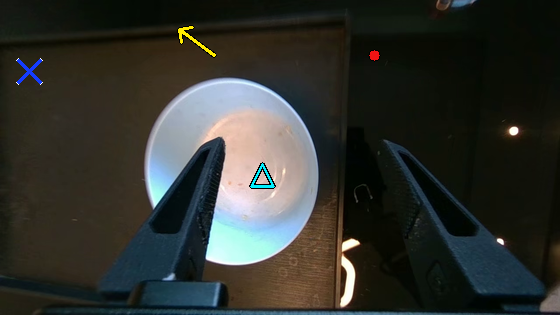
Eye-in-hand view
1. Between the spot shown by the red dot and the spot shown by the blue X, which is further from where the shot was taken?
The spot shown by the blue X.
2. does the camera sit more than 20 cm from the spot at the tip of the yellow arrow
Yes.
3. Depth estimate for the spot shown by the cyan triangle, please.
23.1 cm.
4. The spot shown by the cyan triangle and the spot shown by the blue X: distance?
27.0 cm.
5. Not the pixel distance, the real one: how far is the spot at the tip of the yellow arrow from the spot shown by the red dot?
16.6 cm.
